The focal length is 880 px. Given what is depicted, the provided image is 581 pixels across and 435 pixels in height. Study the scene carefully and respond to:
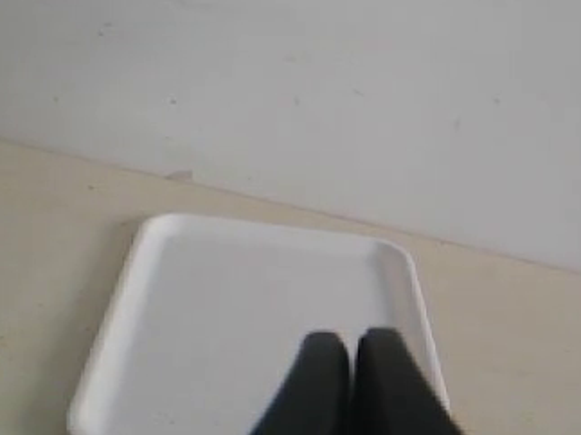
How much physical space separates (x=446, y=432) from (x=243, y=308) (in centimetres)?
48.3

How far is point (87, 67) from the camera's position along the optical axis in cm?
70.9

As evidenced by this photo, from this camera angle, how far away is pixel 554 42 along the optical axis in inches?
23.88

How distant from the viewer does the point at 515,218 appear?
676 mm

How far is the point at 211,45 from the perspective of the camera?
2.218 feet

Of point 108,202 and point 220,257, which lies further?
point 108,202

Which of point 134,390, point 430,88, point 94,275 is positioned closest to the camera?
point 134,390

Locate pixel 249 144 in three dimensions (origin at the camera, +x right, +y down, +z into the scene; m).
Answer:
(-0.033, -0.058, 0.704)

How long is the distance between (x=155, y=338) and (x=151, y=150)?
9.33 inches

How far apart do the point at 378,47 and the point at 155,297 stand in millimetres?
241

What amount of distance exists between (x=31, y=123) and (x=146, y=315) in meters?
0.27

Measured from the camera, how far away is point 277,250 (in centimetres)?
64.4

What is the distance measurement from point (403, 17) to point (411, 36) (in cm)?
1.5

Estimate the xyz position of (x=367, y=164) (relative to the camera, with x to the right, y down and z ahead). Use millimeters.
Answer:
(60, -41, 686)

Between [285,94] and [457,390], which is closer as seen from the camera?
[457,390]

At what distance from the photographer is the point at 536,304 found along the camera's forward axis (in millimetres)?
630

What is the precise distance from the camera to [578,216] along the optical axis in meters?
0.66

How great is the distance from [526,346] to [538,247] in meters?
0.13

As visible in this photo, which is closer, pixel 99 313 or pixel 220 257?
pixel 99 313

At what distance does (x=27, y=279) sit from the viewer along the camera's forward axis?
22.36 inches

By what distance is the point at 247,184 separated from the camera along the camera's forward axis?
2.360 feet

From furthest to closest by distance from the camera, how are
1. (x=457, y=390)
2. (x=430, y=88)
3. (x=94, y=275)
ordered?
(x=430, y=88), (x=94, y=275), (x=457, y=390)

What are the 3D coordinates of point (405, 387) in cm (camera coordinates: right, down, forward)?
(1.3, 1.9, 9.8)
